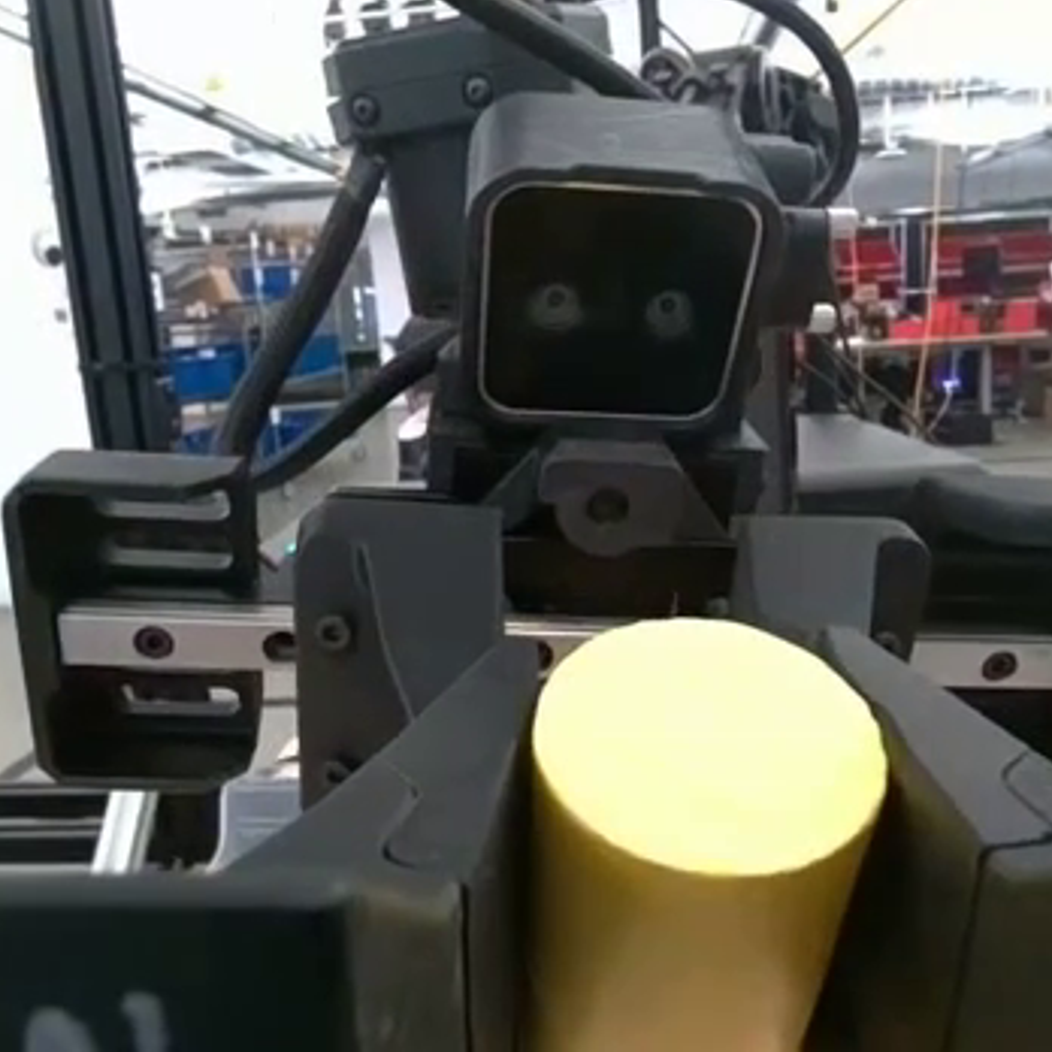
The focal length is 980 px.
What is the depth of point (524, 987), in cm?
8.5
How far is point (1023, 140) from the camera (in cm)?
523.4
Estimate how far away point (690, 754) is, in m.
0.081
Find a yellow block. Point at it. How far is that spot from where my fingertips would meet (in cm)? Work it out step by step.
Where the fingertips would meet: at (651, 682), depth ≈ 10.9 cm
Yellow block: at (708, 760), depth ≈ 8.0 cm
Ahead = object depth - fingertip depth = 8.0 - 10.9 = -2.9 cm
Right of the fingertips ≈ 0.2 cm
Down from the fingertips ≈ 0.2 cm
Distance = √(ahead² + right² + down²) = √((-2.9)² + 0.2² + 0.2²) = 2.9 cm
